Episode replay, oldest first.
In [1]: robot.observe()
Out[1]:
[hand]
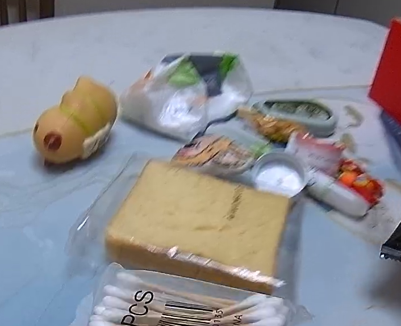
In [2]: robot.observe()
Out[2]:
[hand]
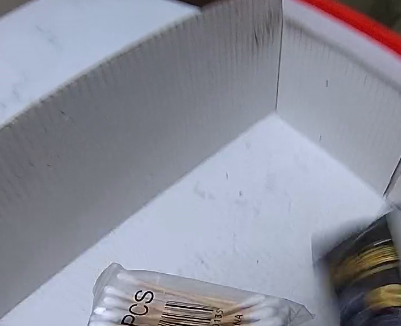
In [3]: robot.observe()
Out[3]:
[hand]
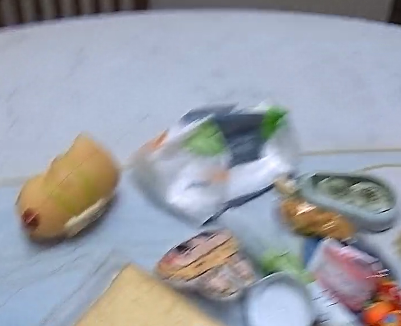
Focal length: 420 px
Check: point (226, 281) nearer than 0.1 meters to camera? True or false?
false
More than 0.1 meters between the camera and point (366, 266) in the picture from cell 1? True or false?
true
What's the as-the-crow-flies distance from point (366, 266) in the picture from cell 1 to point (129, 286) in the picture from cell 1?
0.185 meters
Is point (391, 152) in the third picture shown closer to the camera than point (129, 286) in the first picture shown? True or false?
false
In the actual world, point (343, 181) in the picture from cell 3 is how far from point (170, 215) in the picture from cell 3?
0.136 meters
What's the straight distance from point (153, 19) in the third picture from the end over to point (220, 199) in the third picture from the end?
0.425 meters
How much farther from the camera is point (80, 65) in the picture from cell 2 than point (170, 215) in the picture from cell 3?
0.055 meters
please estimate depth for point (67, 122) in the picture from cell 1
0.296 meters
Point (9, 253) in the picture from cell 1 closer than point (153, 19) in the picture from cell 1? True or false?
true
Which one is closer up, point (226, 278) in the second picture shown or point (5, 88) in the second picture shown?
point (226, 278) in the second picture shown
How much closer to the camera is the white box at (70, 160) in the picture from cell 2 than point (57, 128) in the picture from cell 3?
0.176 meters
